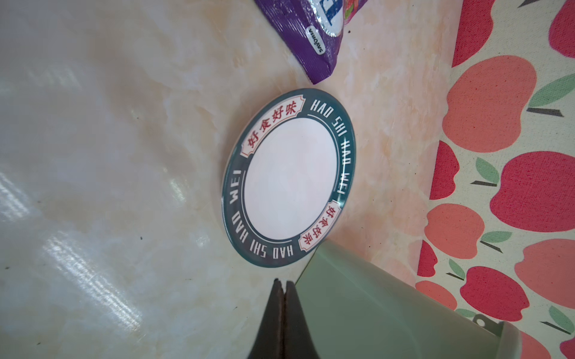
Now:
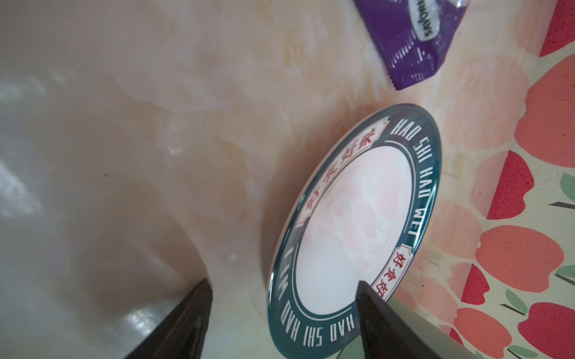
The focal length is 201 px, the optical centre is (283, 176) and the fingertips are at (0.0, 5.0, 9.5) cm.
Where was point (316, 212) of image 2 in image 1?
[260, 157]
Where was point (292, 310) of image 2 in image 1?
[242, 220]
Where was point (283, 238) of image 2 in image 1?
[231, 157]
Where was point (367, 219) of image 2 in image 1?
[302, 171]
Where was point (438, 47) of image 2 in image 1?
[329, 58]
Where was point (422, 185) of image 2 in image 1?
[344, 154]
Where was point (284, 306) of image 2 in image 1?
[235, 212]
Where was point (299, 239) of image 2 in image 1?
[246, 168]
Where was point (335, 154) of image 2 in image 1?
[265, 111]
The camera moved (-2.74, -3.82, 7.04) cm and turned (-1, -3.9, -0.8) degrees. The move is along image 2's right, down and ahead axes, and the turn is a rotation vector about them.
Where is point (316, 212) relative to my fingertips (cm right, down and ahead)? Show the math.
In image 1: (260, 157)
Lens distortion: small, but non-square pixels can throw off triangulation
Depth ~ 11.4 cm
Right of the camera = (x - centre x) * depth / focal length = (316 - 283) * 11.4 / 201 = 1.9 cm
Down from the camera = (y - centre y) * depth / focal length = (212 - 176) * 11.4 / 201 = 2.0 cm
From the fingertips = (right, down, depth) - fingertips = (1.9, 2.0, 11.4) - (0.0, 5.0, 9.5) = (1.9, -3.0, 1.9) cm
Between the fingers? no
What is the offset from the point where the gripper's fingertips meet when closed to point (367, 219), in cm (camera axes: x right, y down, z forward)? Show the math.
In image 1: (302, 171)
Lens distortion: small
Corrected for the turn = (302, 171) rotated by (1, 3.9, 0.8) degrees = (316, 168)
Disparity in x = 316 - 367 = -51 px
Pixels from centre = 316 - 283 = 33 px
Depth = (focal length * move right - pixels from centre * move ahead) / disparity = (201 * (-2.74) - 33 * 7.04) / (-51) = (-550.74 - 232.32) / (-51) = -783.06 / (-51) = 15.4 cm
Right of the camera ~ 6.4 cm
Down from the camera ~ 3.1 cm
From the fingertips = (right, down, depth) - fingertips = (6.4, 3.1, 15.4) - (0.0, 5.0, 9.5) = (6.4, -1.9, 5.9) cm
Between the fingers? no
